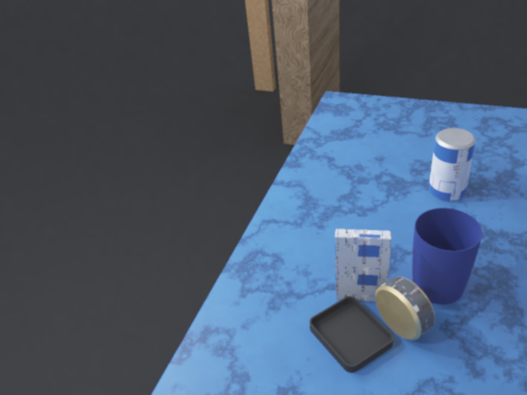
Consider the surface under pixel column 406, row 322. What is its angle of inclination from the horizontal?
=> 90°
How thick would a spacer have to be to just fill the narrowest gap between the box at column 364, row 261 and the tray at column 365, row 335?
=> 0.5cm
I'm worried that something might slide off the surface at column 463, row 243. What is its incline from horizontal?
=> 87°
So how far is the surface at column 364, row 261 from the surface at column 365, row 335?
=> 10.7cm
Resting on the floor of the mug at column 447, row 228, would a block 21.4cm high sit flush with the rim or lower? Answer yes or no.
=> No
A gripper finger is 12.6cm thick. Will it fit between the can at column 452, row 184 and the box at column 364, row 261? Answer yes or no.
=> Yes
